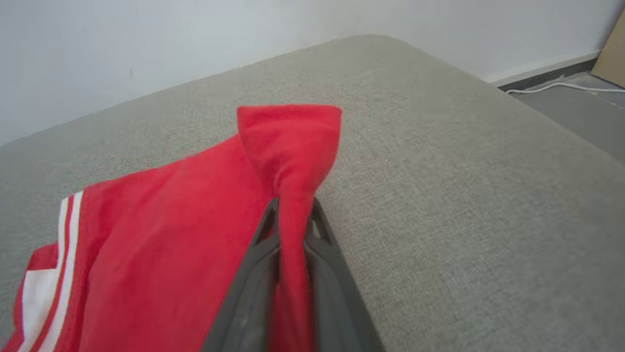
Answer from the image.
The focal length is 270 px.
What distance separates the spot at pixel <416, 18> from the camera? Answer in a sentence.
Relative to the camera, the spot at pixel <416, 18> sits at a depth of 62 cm.
Report the depth value at the spot at pixel <222, 41>. Answer in a sentence.
The photo places the spot at pixel <222, 41> at a depth of 52 cm.
How far is the spot at pixel <62, 30> from where the picture was taken? Answer in a sentence.
The depth of the spot at pixel <62, 30> is 42 cm.
Camera-to-spot at pixel <490, 34> range? Answer in a sentence.
The spot at pixel <490, 34> appears at a camera distance of 72 cm.
what is distance between the spot at pixel <62, 30> and the spot at pixel <118, 23>
Answer in a sentence.
The 3D distance between the spot at pixel <62, 30> and the spot at pixel <118, 23> comes to 9 cm.
When you look at this picture and think about how far things are from the camera, which would you say is nearer, the spot at pixel <118, 23> or the spot at pixel <159, 71>? Answer in a sentence.
Of the spot at pixel <159, 71> and the spot at pixel <118, 23>, the one nearer the lens is the spot at pixel <118, 23>.
